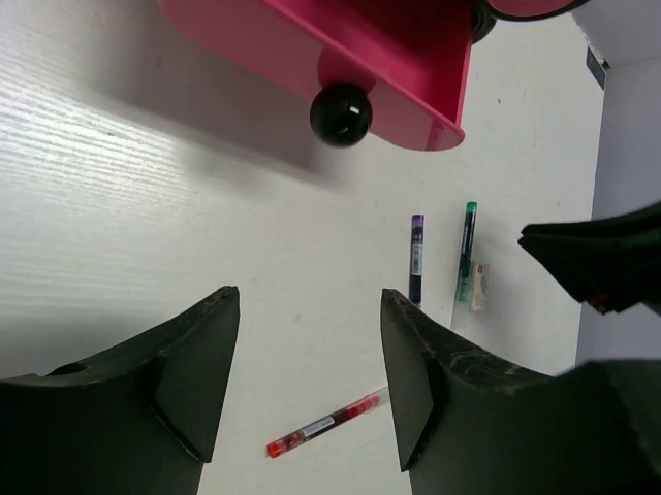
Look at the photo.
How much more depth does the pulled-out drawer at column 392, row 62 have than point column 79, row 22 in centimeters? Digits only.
4.8
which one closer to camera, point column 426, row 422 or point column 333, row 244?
point column 426, row 422
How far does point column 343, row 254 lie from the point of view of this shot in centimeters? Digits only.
33.3
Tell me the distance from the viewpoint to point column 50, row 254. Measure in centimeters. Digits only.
20.1
